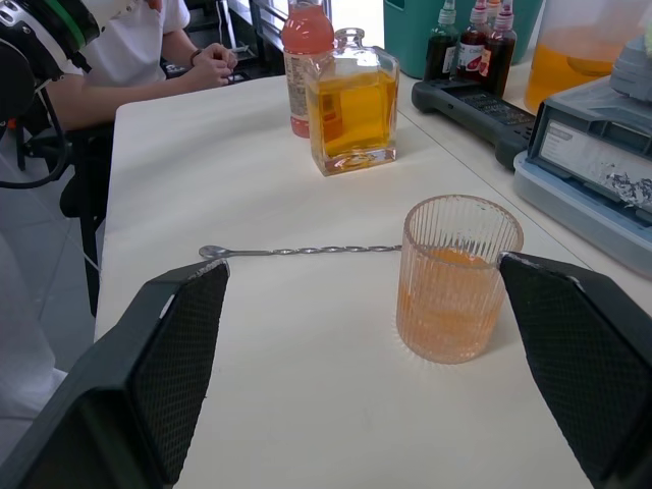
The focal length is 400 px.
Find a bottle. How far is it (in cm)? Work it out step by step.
Location: (444, 36)
Edge pixels: (429, 39), (456, 43)
Size in pixels = sqrt((456 - 429)^2 + (43 - 39)^2) = 27 px
Actual size ≈ 3.8 cm
Depth = focal length * actual size / size in pixels = 400 * 3.8 / 27 = 56.3 cm
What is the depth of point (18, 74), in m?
0.299
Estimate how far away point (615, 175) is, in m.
0.326
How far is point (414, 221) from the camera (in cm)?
24.9
